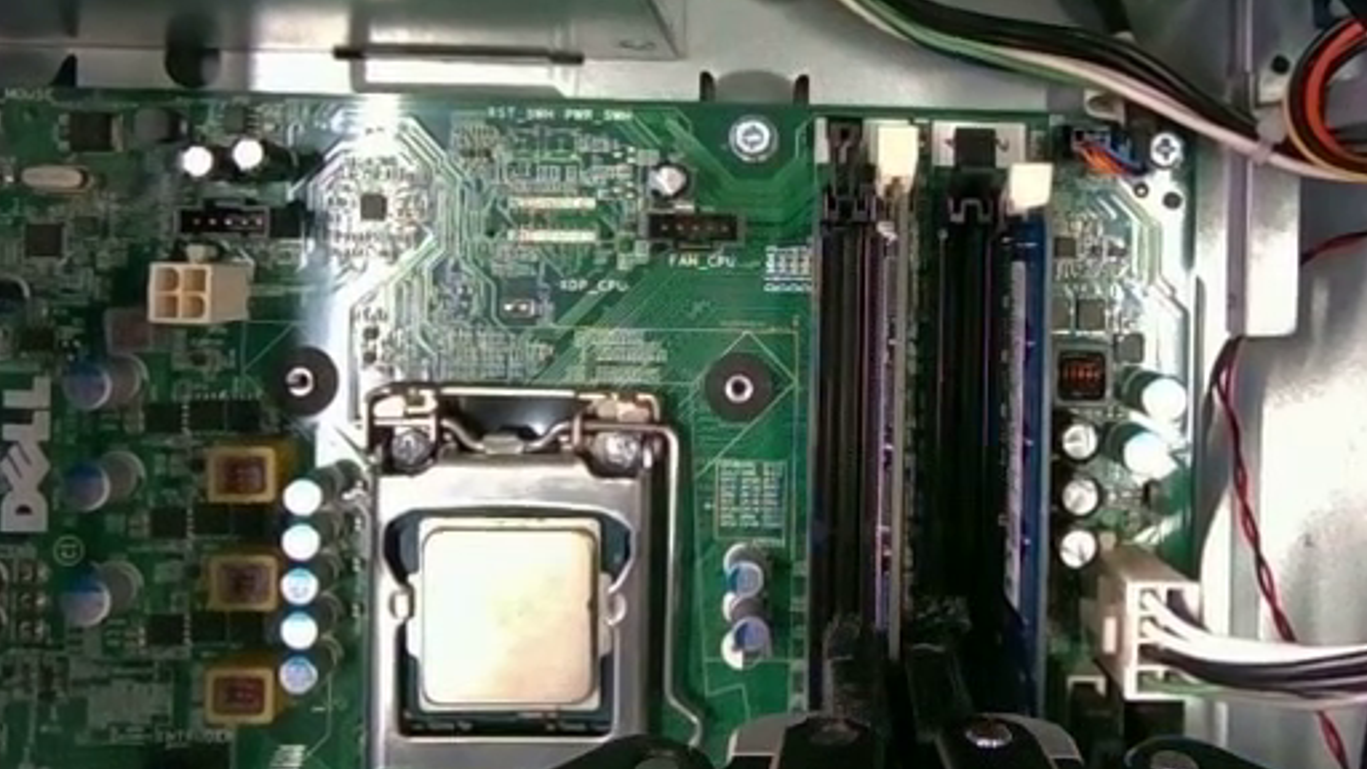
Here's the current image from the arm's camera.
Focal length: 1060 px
required jaw opening for the square metal processor socket	3 centimetres
true distance the green motherboard at [404, 447] to the square metal processor socket at [511, 586]	3 centimetres
the green motherboard camera range	18 centimetres
the square metal processor socket z distance from camera	18 centimetres
